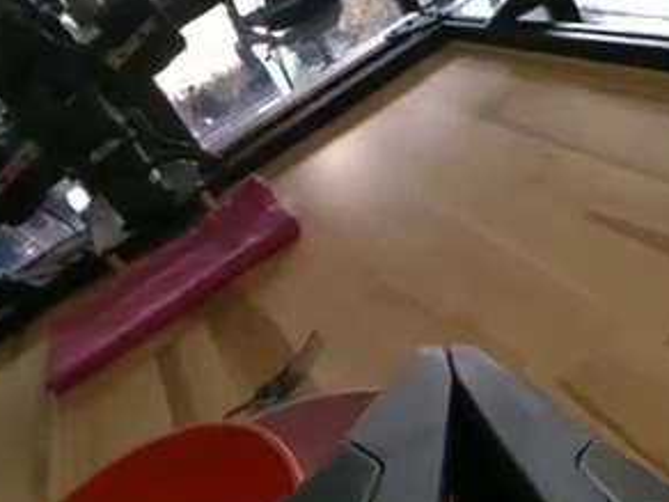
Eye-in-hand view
Prompt: Estimate the distance between the camera and the surface at 349,195. Reply in plain English.
Response: The z-distance from the camera to the surface at 349,195 is 618 millimetres.

Prompt: Is the surface at 376,432 nearer to the point the photo was taken from than the surface at 624,127?
Response: Yes.

Prompt: Camera distance of the surface at 541,184? Reply in plain English.
Response: The camera sees the surface at 541,184 at a depth of 484 millimetres.

Prompt: Quick one: depth of the surface at 415,173? Reply in plain English.
Response: The camera is separated from the surface at 415,173 by 592 millimetres.

